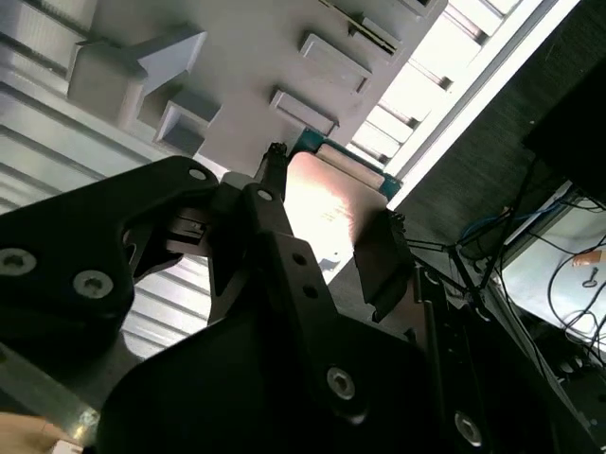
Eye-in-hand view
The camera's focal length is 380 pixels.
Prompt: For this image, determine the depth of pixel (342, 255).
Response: Approximately 16.0cm.

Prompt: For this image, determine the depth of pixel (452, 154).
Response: Approximately 123.8cm.

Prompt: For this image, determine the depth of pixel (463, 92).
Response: Approximately 30.7cm.

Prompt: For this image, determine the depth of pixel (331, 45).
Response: Approximately 27.6cm.

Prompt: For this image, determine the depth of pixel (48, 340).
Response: Approximately 5.8cm.

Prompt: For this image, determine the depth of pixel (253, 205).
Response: Approximately 10.1cm.

